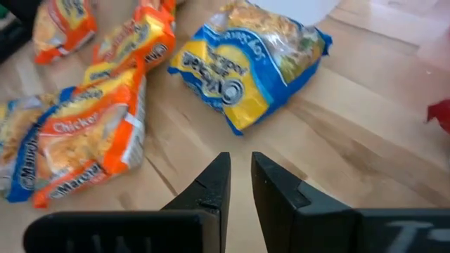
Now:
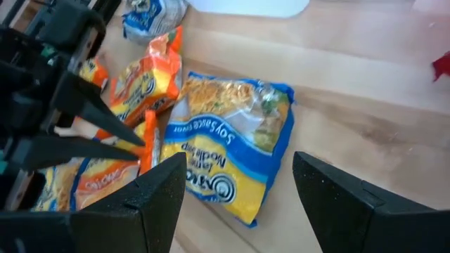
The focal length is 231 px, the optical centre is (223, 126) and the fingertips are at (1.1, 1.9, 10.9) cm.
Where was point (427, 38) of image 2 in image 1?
[422, 84]
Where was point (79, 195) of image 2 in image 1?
[43, 138]
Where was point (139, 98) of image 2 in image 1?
[129, 51]
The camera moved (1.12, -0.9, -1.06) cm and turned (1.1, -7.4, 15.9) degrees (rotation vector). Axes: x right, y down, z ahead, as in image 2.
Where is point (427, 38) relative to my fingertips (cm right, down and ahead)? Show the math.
Match in image 1: (422, 84)
Lens distortion: small
Corrected for the turn = (422, 84) rotated by (-1.1, 7.4, -15.9) degrees = (457, 20)
Parallax in x = 457 − 427 = 30 px
Pixels from centre = 457 − 223 = 234 px
Depth = (focal length × move right − pixels from centre × move ahead) / parallax = (231 × 1.12 − 234 × (-1.06)) / 30 = (258.72 − (-248.04)) / 30 = 506.76 / 30 = 16.9 cm
Right of the camera ≈ 15.2 cm
Down from the camera ≈ -6.6 cm
Offset = (right, down, depth) − fingertips = (15.2, -6.6, 16.9) − (1.1, 1.9, 10.9) = (14.1, -8.5, 6.0) cm
Would closing now pinch that exact spot? no
